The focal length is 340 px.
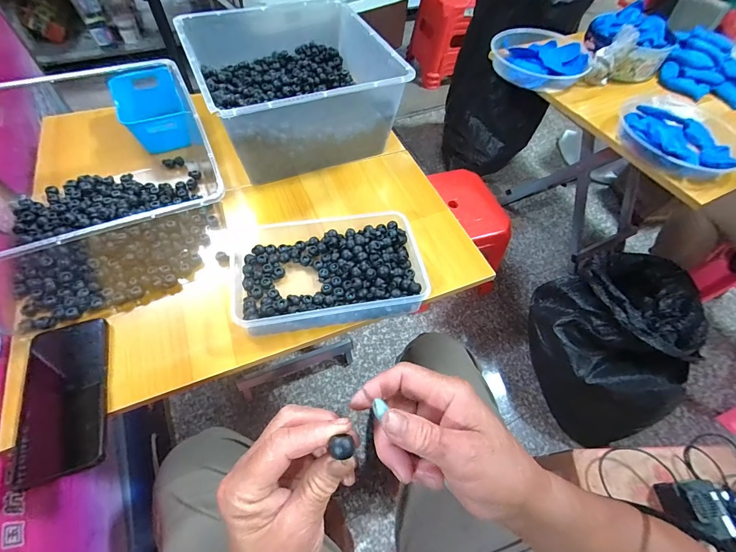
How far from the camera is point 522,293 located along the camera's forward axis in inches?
41.91

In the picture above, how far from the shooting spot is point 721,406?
956mm

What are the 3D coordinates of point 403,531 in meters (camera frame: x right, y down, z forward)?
(0.045, 0.326, 0.437)

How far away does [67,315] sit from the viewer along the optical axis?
1.328 feet

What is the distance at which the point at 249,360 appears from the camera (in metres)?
0.403

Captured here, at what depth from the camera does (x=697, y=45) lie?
857mm

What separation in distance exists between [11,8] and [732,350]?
2.866 meters

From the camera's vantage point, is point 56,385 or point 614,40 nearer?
point 56,385

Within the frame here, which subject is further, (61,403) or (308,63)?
(308,63)

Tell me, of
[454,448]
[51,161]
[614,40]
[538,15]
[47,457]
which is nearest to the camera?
[454,448]

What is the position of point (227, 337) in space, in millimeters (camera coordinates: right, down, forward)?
(-172, 75, 418)

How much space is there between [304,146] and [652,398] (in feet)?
2.758

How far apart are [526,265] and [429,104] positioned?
0.943 m

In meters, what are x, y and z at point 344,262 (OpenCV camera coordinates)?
(-0.031, -0.018, 0.462)

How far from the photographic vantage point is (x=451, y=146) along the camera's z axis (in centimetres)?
136.9

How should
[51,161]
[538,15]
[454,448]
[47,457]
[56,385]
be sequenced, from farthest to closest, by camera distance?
1. [538,15]
2. [51,161]
3. [56,385]
4. [47,457]
5. [454,448]

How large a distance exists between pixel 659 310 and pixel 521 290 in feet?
1.093

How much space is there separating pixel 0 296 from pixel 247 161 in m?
0.346

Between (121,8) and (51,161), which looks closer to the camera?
(51,161)

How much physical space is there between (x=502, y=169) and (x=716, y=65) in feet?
2.089

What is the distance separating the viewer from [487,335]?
983 mm

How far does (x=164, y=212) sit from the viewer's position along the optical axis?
33.2 cm

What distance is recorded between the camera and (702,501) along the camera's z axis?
539mm
